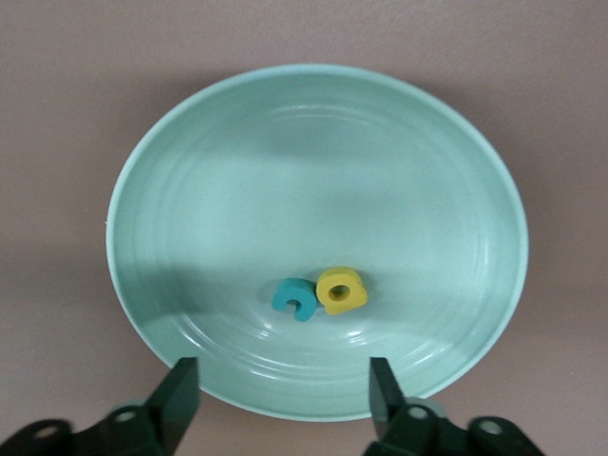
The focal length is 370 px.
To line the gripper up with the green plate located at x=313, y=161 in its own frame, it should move 1.4 centimetres right and 9.4 centimetres up.
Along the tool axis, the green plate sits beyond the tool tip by 1.7 centimetres.
